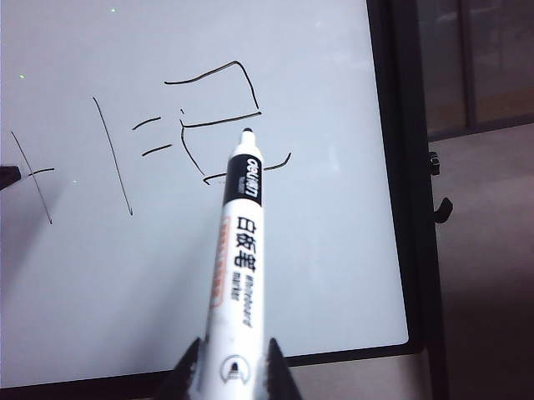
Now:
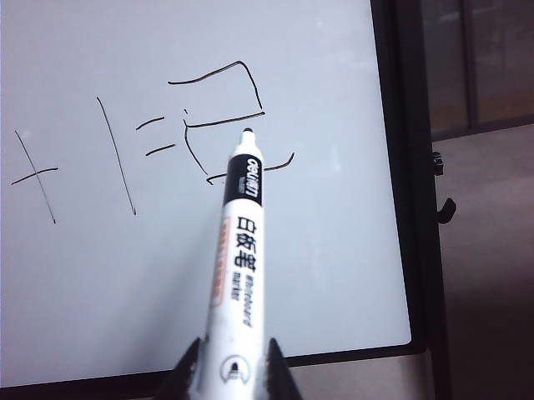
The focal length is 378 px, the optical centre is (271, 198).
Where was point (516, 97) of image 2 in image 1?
[514, 97]
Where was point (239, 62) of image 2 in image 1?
[236, 62]
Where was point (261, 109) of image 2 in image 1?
[258, 109]
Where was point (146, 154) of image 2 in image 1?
[142, 154]
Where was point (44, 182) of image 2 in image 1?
[40, 182]
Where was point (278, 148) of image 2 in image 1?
[275, 148]
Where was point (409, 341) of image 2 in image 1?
[406, 340]
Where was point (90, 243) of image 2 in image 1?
[87, 244]
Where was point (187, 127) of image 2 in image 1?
[183, 127]
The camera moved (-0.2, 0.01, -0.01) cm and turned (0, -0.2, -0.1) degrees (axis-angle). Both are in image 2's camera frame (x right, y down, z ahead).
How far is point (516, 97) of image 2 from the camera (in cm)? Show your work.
Same point in image 1: (514, 97)
Lens distortion: small
Without the rotation = (514, 97) rotated by (0, 0.2, 0.1) degrees = (516, 97)
Parallax in x = 516 - 516 = 0 px, too small to triangulate
Depth ≈ 264.6 cm
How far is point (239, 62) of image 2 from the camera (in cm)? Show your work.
Same point in image 1: (236, 62)
Lens distortion: small
Without the rotation = (236, 62) rotated by (0, 0.2, 0.1) degrees = (238, 62)
Parallax in x = 238 - 239 = -1 px, too small to triangulate
Depth ≈ 35.2 cm
